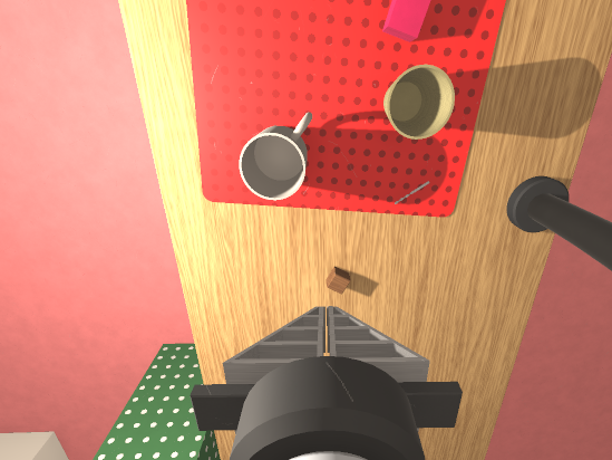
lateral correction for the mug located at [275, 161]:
Left.
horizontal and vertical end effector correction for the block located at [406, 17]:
10.0 cm to the right, 18.9 cm up.
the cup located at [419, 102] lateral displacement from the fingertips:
13.6 cm to the right.
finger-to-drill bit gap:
42.2 cm.
